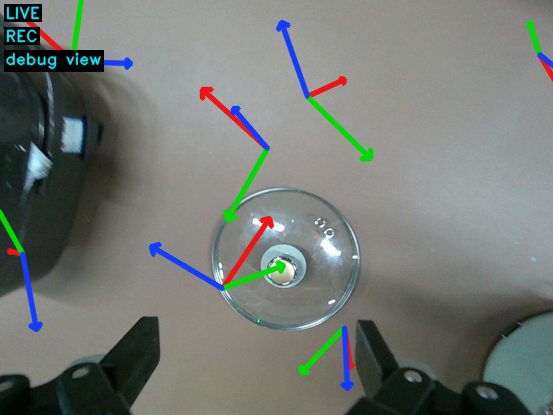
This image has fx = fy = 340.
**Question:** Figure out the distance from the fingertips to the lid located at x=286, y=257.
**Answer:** About 345 mm from the lid located at x=286, y=257.

